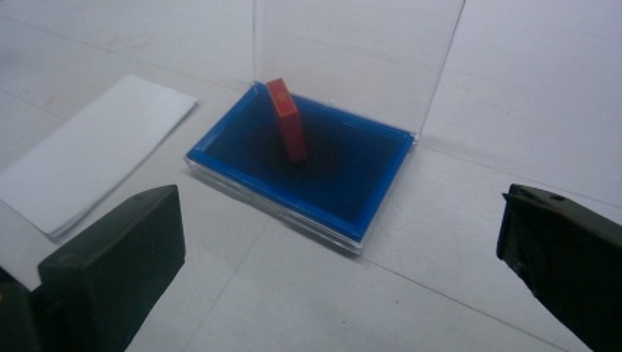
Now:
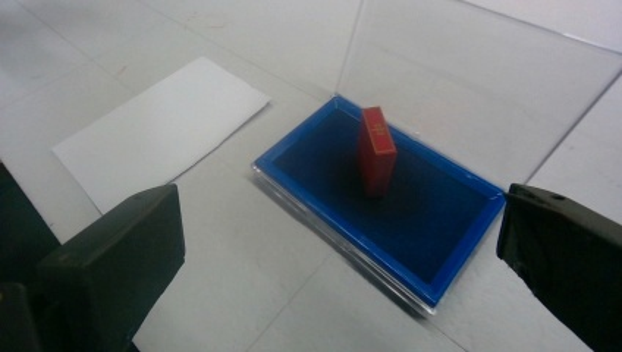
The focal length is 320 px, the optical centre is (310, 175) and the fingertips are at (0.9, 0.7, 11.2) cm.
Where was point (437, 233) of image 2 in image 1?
[356, 180]
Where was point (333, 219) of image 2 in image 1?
[268, 190]
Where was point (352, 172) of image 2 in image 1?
[278, 145]
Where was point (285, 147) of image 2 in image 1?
[214, 136]
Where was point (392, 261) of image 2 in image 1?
[322, 213]
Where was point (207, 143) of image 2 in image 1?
[142, 149]
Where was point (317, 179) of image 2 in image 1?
[247, 158]
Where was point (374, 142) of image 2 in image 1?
[278, 108]
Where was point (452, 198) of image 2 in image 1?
[366, 148]
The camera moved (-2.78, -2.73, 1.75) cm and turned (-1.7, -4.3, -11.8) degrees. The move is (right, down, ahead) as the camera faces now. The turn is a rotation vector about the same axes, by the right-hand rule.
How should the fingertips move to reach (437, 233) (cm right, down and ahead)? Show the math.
Match in image 1: (356, 180)
Lens distortion: small
Without the rotation = (356, 180) rotated by (1.7, 4.3, 11.8) degrees = (380, 182)
Disparity in x = 380 − 437 = -57 px
Pixels from centre = 380 − 310 = 70 px
Depth = (focal length × move right − pixels from centre × move ahead) ÷ disparity = (320 × (-2.78) − 70 × 1.75) ÷ (-57) = (-889.6 − 122.5) ÷ (-57) = -1012.1 ÷ (-57) = 17.8 cm
Right of the camera = (x − centre x) × depth ÷ focal length = (437 − 310) × 17.8 ÷ 320 = 7.1 cm
Down from the camera = (y − centre y) × depth ÷ focal length = (233 − 175) × 17.8 ÷ 320 = 3.2 cm
Offset = (right, down, depth) − fingertips = (7.1, 3.2, 17.8) − (0.9, 0.7, 11.2) = (6.2, 2.5, 6.6) cm
Between the fingers? no
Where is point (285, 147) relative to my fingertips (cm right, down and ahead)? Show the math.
Match in image 1: (214, 136)
Lens distortion: small
Without the rotation = (214, 136) rotated by (1.7, 4.3, 11.8) degrees = (250, 111)
Disparity in y = 111 − 147 = -36 px
Pixels from centre = 111 − 175 = -64 px
Depth = (focal length × move down − pixels from centre × move ahead) ÷ disparity = (320 × (-2.73) − (-64) × 1.75) ÷ (-36) = (-873.6 − (-112)) ÷ (-36) = -761.6 ÷ (-36) = 21.2 cm
Right of the camera = (x − centre x) × depth ÷ focal length = (285 − 310) × 21.2 ÷ 320 = -1.7 cm
Down from the camera = (y − centre y) × depth ÷ focal length = (147 − 175) × 21.2 ÷ 320 = -1.9 cm
Offset = (right, down, depth) − fingertips = (-1.7, -1.9, 21.2) − (0.9, 0.7, 11.2) = (-2.6, -2.6, 10.0) cm
Between the fingers? no
